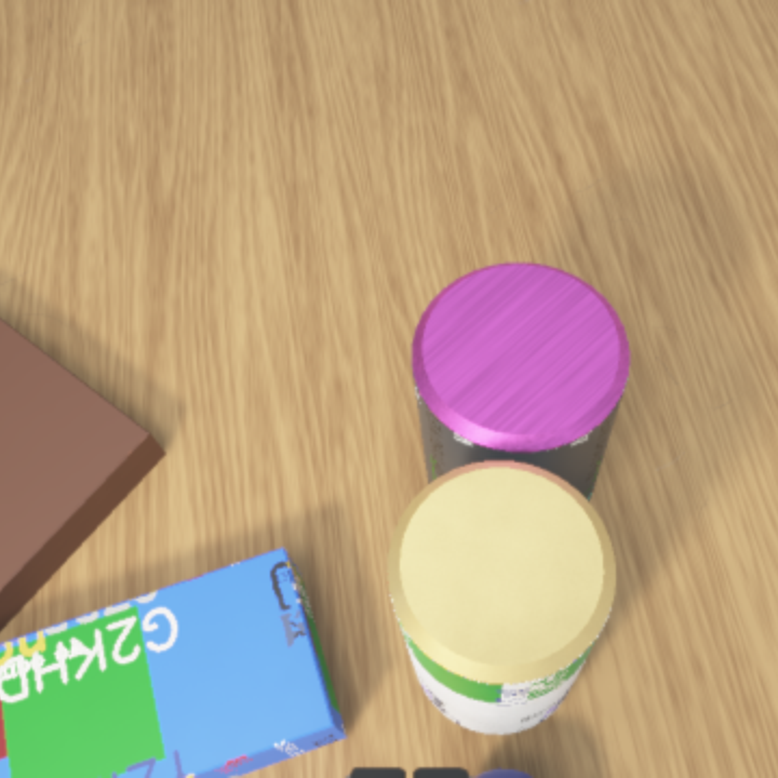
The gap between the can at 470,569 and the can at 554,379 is 0.008 metres.
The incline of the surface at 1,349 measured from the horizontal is 0°.
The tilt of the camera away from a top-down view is 28°.
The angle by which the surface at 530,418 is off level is 0°.
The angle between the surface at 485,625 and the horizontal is 0°.
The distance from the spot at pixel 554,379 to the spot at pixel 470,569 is 0.074 metres.
